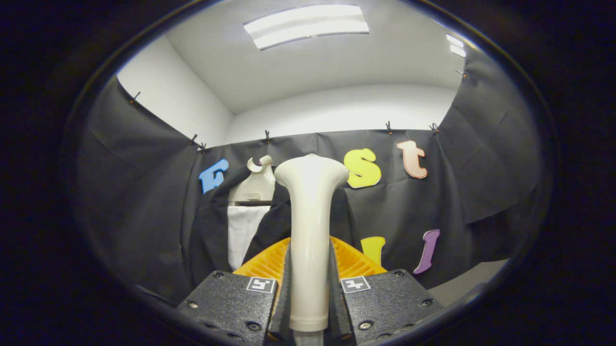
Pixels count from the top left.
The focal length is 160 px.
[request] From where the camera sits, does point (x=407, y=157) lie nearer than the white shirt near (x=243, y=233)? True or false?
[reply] False.
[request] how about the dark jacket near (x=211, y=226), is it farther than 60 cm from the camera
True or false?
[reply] False.
